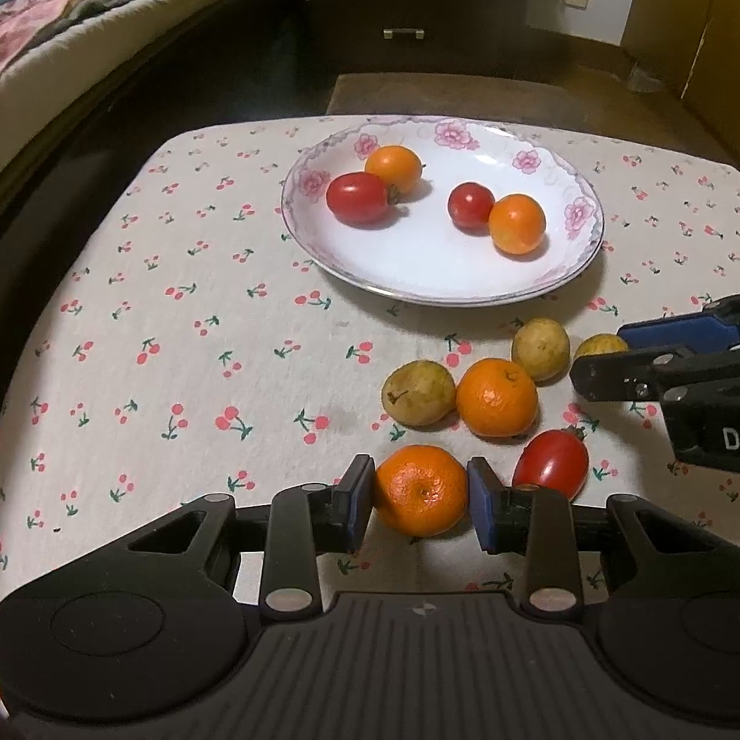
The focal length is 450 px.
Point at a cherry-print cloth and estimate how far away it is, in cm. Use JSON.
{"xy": [186, 345], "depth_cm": 20.9}
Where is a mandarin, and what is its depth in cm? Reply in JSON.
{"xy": [420, 490], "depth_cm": 14.2}
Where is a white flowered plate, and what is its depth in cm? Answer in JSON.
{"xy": [581, 255], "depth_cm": 21.8}
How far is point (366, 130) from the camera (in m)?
0.279
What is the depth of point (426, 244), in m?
0.252
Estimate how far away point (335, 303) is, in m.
0.229
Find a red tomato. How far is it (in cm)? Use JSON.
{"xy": [551, 463], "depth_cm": 16.5}
